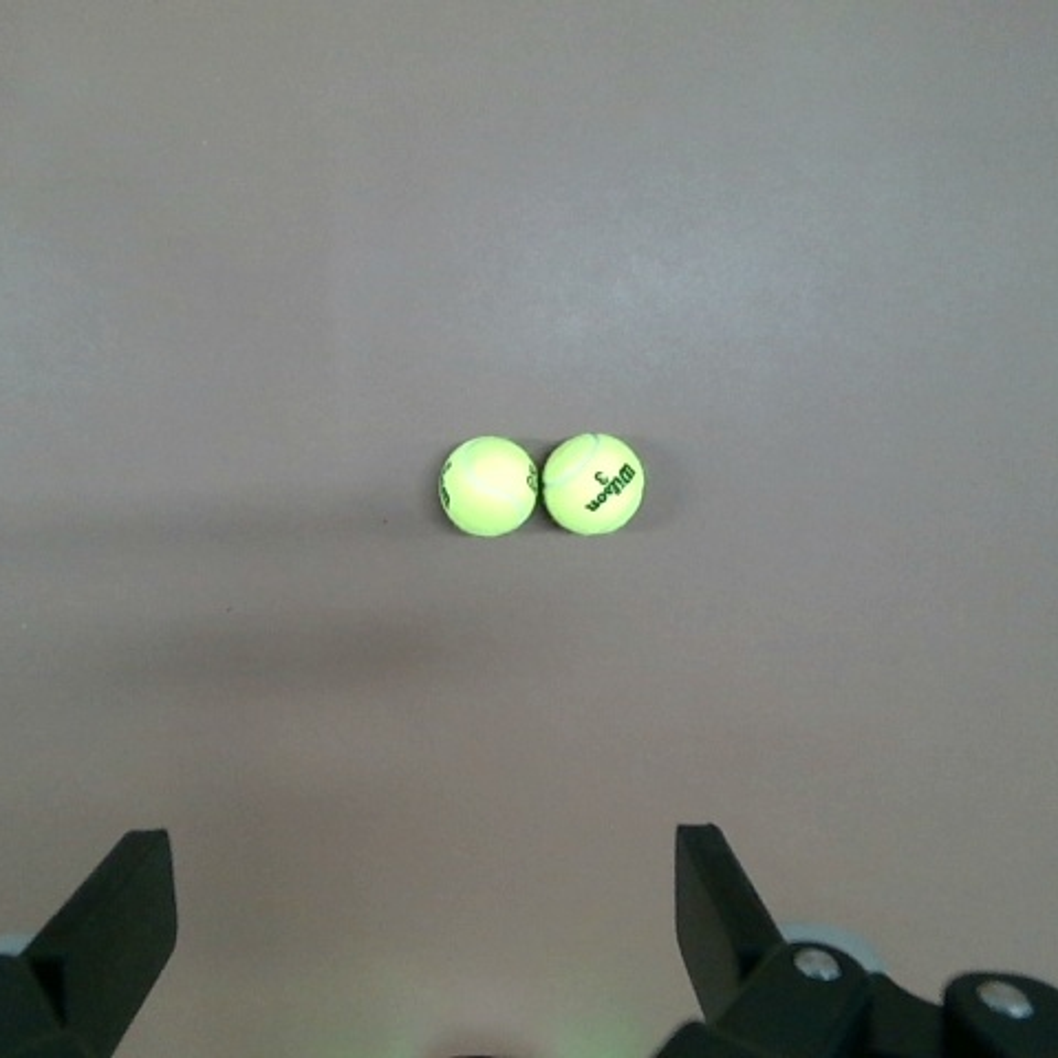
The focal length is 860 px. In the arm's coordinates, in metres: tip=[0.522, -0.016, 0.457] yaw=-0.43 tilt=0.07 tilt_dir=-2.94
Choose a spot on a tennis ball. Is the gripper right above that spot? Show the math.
Tennis ball: pixel (488, 486)
Where the gripper would land: (494, 524)
Error right in the image ≈ -0.004 m
Error up in the image ≈ 0.027 m
Image right, in the arm's axes = (cos(yaw), sin(yaw)) = (cos(-0.43), sin(-0.43)) = (0.909, -0.417)
Image up, in the arm's axes = (-sin(yaw), cos(yaw)) = (0.417, 0.909)
Move = error right × image right + error up × image up = -0.004 × (0.909, -0.417) + 0.027 × (0.417, 0.909) = (0.008, 0.026) m
New position = tip + move = (0.522, -0.016) + (0.008, 0.026) = (0.530, 0.010) m
Length of the move = √(0.008² + 0.026²) = 0.027 m
Lined up (within 0.02 m)? 0.027 ≥ 0.02, so no
